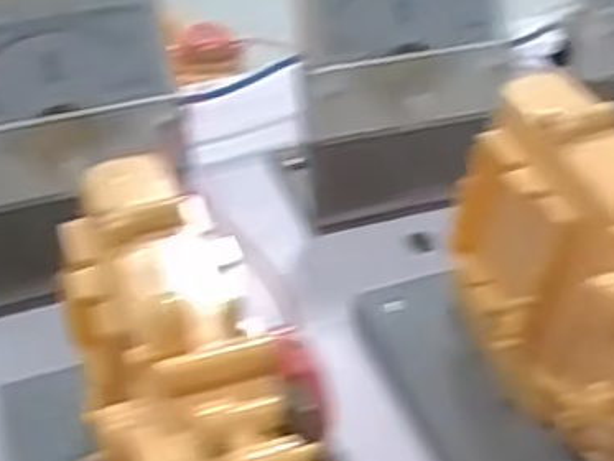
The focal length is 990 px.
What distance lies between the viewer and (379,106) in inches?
11.57

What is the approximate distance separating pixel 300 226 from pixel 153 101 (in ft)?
0.210

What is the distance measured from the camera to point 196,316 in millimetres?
173

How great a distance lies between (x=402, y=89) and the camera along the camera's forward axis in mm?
295

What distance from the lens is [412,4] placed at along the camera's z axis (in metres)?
0.290

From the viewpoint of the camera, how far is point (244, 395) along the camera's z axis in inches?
6.14

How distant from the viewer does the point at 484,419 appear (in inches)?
9.83

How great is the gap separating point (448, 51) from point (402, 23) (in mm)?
16

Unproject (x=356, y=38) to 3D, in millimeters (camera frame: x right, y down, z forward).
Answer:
(14, -54, 282)

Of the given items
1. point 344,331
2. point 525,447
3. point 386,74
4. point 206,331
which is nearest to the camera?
point 206,331

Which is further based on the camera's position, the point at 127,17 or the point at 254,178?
the point at 254,178

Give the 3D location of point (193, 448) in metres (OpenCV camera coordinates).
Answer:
(-0.018, 0.034, 0.153)

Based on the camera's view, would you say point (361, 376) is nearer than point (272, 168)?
Yes

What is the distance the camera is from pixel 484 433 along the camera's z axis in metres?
0.247

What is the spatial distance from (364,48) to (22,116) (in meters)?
0.097

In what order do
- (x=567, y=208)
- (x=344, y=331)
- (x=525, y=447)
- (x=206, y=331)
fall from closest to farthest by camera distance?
(x=206, y=331)
(x=567, y=208)
(x=525, y=447)
(x=344, y=331)

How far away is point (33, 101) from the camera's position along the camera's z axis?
0.254 metres

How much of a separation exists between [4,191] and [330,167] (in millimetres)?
96

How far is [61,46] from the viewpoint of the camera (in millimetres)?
255

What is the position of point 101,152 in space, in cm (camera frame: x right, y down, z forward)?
(-5.4, -2.1, 25.9)

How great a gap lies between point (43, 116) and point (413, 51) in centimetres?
10.8

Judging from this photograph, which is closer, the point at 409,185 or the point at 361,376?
the point at 361,376

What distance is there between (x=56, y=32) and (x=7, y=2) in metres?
0.015
